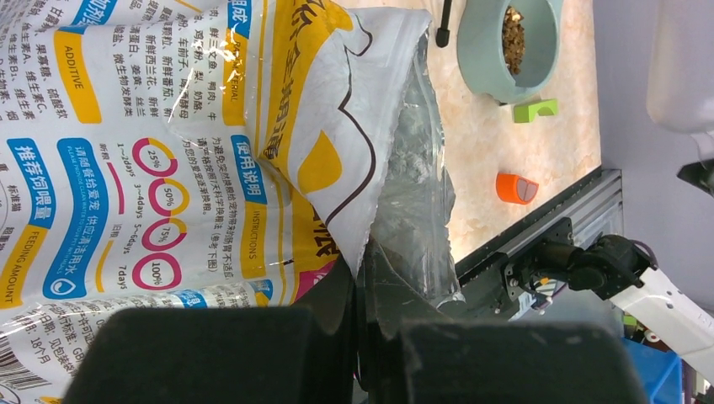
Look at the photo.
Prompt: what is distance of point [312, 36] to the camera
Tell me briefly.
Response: Point [312, 36] lies at roughly 149 mm from the camera.

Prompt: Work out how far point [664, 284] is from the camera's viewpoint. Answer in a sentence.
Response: Relative to the camera, point [664, 284] sits at a depth of 490 mm.

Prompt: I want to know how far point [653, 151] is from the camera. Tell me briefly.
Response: The camera depth at point [653, 151] is 701 mm.

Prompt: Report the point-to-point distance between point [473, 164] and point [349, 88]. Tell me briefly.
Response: The 3D distance between point [473, 164] and point [349, 88] comes to 411 mm.

